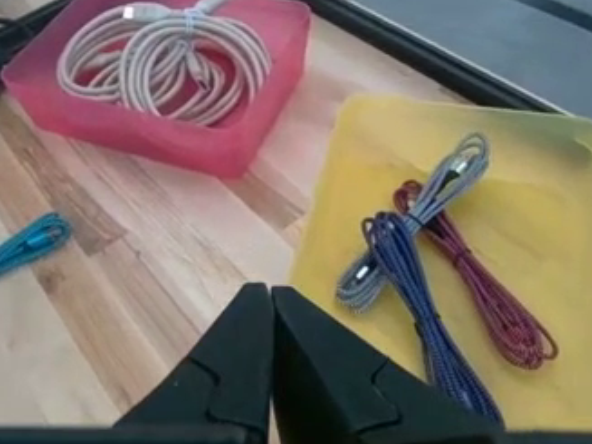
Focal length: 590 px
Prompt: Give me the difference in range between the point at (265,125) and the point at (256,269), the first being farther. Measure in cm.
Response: 7.2 centimetres

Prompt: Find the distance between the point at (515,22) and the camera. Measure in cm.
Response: 206.8 centimetres

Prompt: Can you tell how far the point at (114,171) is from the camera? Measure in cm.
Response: 53.1 centimetres

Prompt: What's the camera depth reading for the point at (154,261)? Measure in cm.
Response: 46.6 centimetres

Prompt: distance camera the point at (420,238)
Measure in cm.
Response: 46.4 centimetres

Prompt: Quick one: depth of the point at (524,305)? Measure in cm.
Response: 43.2 centimetres

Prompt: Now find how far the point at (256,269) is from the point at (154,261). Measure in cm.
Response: 8.2 centimetres

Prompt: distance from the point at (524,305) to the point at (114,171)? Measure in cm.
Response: 35.3 centimetres

